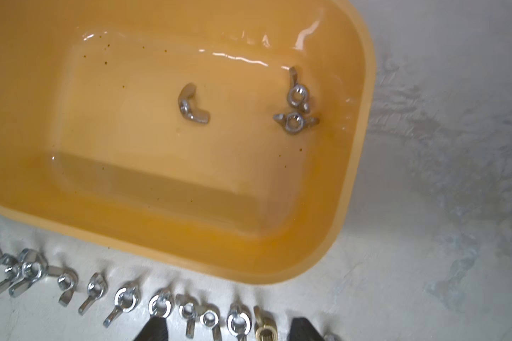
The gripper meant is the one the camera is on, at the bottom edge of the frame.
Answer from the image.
how to center the jaws on the storage box at pixel (13, 141)? left or right, up or down, how much
Answer: Left 6.4 inches; up 1.7 inches.
Forward distance along the gripper's pointing direction, fingertips to the storage box at pixel (13, 141)?
Answer: 4.5 inches.
